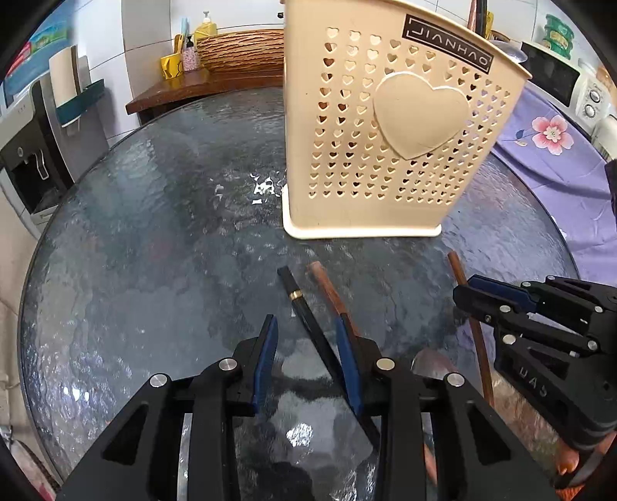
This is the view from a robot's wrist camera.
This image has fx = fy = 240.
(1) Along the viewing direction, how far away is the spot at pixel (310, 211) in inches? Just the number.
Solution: 6.0
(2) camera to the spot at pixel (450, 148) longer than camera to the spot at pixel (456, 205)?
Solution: no
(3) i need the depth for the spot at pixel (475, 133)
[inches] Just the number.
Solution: 3.9
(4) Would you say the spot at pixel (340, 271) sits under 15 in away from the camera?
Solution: yes
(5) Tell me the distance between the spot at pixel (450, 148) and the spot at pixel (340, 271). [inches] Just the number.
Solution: 4.2
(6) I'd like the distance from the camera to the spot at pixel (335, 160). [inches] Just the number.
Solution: 4.6
